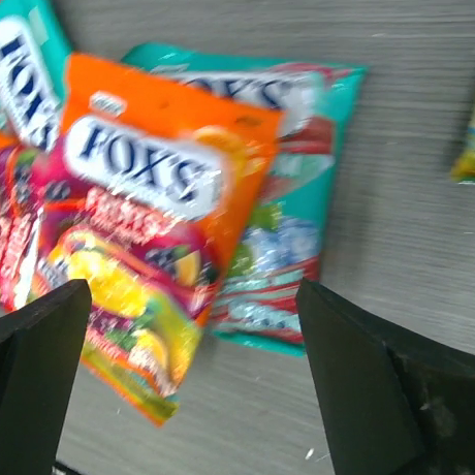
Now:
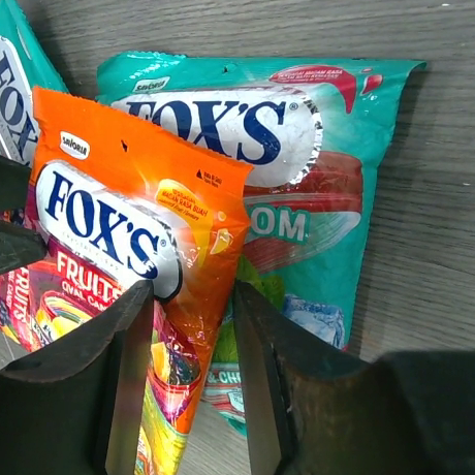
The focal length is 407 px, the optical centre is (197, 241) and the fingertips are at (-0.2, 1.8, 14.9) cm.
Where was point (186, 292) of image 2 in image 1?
[221, 207]
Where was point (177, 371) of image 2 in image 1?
[204, 276]
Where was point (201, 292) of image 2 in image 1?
[232, 207]
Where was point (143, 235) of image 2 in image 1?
[184, 167]
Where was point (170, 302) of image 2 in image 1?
[206, 215]
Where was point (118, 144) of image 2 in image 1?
[158, 101]
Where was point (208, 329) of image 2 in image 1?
[232, 240]
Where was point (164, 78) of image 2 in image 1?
[184, 65]
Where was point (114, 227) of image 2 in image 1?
[156, 163]
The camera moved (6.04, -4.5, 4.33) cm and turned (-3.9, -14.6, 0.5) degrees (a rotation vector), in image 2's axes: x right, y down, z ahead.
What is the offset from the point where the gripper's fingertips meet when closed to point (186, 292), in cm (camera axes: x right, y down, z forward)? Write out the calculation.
Same point in image 1: (221, 207)
Lens distortion: small
Corrected for the turn = (221, 207) rotated by (3.9, 14.6, -0.5) degrees = (329, 176)
Parallax in x = 329 - 186 = 143 px
Pixels from centre = 329 - 197 = 132 px
Depth = (focal length * move right - pixels from centre * move ahead) / parallax = (407 * 6.04 - 132 * 4.33) / 143 = (2458.28 - 571.56) / 143 = 1886.72 / 143 = 13.2 cm
Right of the camera = (x - centre x) * depth / focal length = (186 - 197) * 13.2 / 407 = -0.4 cm
Down from the camera = (y - centre y) * depth / focal length = (292 - 241) * 13.2 / 407 = 1.7 cm
From the fingertips = (right, down, depth) - fingertips = (-0.4, 1.7, 13.2) - (-0.2, 1.8, 14.9) = (-0.2, -0.1, -1.7) cm
Would closing now pinch that exact spot? maybe
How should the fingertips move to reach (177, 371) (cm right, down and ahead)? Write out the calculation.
Same point in image 1: (204, 276)
Lens distortion: small
Corrected for the turn = (204, 276) rotated by (3.9, 14.6, -0.5) degrees = (311, 248)
Parallax in x = 311 - 177 = 134 px
Pixels from centre = 311 - 197 = 114 px
Depth = (focal length * move right - pixels from centre * move ahead) / parallax = (407 * 6.04 - 114 * 4.33) / 134 = (2458.28 - 493.62) / 134 = 1964.66 / 134 = 14.7 cm
Right of the camera = (x - centre x) * depth / focal length = (177 - 197) * 14.7 / 407 = -0.7 cm
Down from the camera = (y - centre y) * depth / focal length = (371 - 241) * 14.7 / 407 = 4.7 cm
From the fingertips = (right, down, depth) - fingertips = (-0.7, 4.7, 14.7) - (-0.2, 1.8, 14.9) = (-0.5, 2.9, -0.2) cm
Would closing now pinch that exact spot? maybe
